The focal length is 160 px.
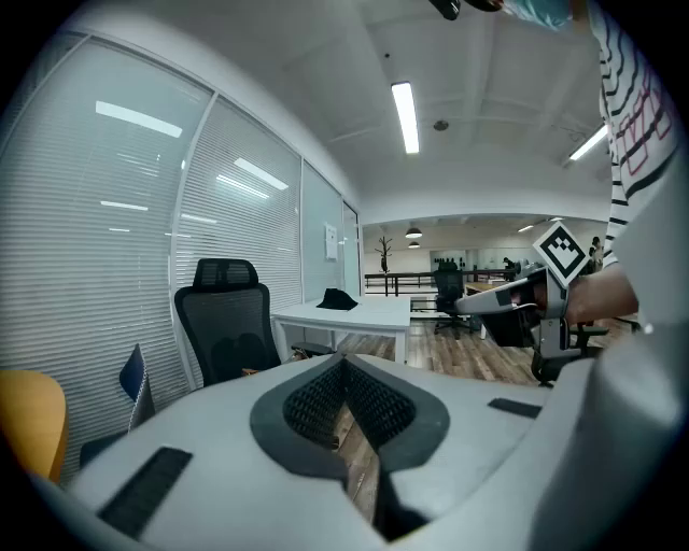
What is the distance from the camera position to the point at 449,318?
290.7 cm

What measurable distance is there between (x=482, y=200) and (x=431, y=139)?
68.47 inches

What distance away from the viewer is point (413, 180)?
10.371 ft

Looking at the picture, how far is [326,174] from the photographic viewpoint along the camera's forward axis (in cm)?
214.6

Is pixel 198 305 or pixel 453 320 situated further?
pixel 453 320

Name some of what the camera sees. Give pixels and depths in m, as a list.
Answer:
- chair (225, 323): 0.722 m

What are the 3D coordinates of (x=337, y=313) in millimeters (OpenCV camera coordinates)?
(-48, 283, 1184)

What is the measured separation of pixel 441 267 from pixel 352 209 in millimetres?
2141

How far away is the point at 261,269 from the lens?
117.6cm

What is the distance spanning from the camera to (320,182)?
2.01m

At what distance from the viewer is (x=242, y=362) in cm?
72.6

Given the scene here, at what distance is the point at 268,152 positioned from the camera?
1166 millimetres

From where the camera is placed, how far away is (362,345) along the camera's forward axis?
2268mm

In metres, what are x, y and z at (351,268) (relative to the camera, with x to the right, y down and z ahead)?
(0.146, -0.140, 3.118)

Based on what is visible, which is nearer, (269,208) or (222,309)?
(222,309)

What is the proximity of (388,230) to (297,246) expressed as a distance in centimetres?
347.8

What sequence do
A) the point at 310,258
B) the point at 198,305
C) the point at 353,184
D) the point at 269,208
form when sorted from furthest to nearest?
the point at 353,184 > the point at 310,258 > the point at 269,208 > the point at 198,305

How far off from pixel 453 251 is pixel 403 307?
3.89m
